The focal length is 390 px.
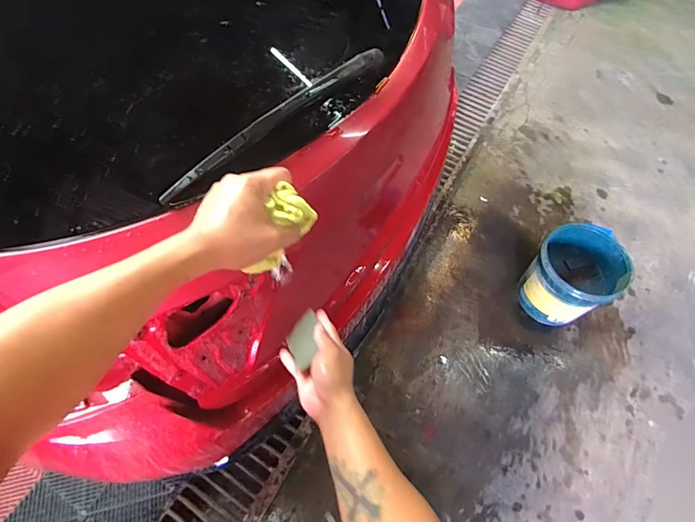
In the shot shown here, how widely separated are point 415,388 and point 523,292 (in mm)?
614

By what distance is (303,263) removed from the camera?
902 millimetres

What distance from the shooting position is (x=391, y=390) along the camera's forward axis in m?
1.49

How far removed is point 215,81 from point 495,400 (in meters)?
1.41

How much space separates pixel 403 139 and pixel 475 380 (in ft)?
3.32

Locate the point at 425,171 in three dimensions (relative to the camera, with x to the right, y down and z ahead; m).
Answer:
(0.217, -0.249, 1.099)

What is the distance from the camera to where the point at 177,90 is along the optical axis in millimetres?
552

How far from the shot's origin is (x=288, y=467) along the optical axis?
4.520 feet

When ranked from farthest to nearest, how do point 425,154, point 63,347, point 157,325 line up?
1. point 425,154
2. point 157,325
3. point 63,347

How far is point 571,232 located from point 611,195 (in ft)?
2.33

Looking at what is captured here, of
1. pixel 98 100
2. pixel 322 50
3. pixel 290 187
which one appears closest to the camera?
pixel 290 187

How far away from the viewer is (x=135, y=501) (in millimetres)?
1309

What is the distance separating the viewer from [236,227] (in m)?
0.40

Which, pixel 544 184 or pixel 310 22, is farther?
pixel 544 184

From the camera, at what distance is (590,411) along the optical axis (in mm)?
1458

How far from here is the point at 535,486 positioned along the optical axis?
1338 mm

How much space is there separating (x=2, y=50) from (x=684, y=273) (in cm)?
239.9

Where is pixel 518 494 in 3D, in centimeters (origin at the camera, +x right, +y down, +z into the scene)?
(57.6, 78.4, 132.5)

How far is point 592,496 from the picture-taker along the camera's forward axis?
1.32 m

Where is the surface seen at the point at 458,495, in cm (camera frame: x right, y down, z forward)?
(36.8, 77.8, 130.7)

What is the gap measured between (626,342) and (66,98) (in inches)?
76.63

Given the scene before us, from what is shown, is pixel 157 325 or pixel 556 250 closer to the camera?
pixel 157 325

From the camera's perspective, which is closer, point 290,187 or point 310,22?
point 290,187
